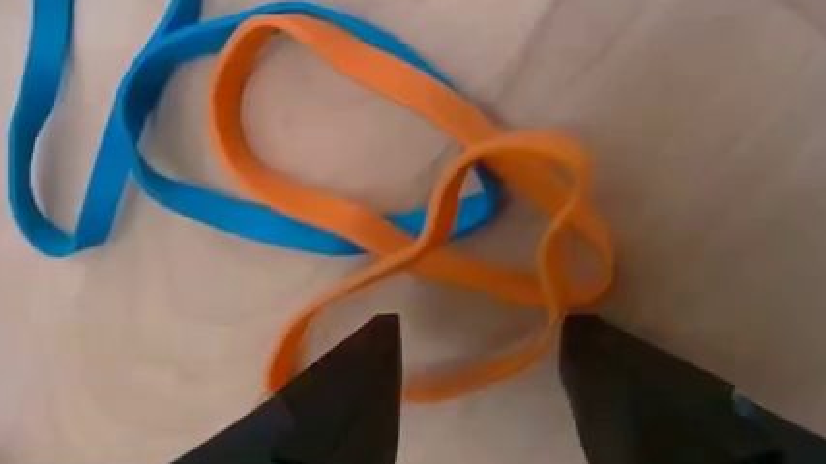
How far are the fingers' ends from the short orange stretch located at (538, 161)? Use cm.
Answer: 4 cm
